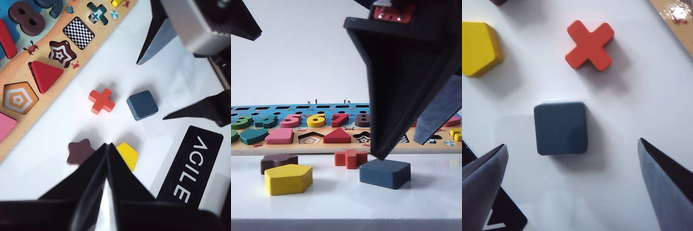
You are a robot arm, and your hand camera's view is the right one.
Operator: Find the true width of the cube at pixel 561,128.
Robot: approximately 3.3 centimetres
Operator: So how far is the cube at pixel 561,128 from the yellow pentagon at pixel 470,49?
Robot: approximately 7.5 centimetres
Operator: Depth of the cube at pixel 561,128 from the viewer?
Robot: approximately 14.9 centimetres
